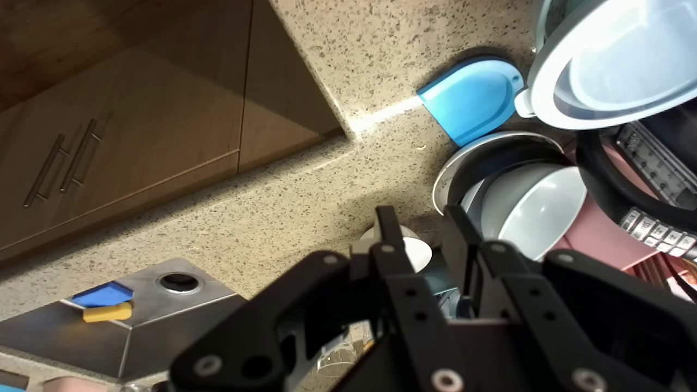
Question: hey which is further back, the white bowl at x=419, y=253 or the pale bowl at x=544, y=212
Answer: the white bowl

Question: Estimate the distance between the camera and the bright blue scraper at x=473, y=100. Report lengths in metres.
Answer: 0.459 m

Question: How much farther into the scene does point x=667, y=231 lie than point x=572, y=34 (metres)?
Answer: 0.065 m

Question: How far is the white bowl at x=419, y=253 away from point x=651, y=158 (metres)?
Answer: 0.310 m

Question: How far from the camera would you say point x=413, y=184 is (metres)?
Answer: 0.574 m

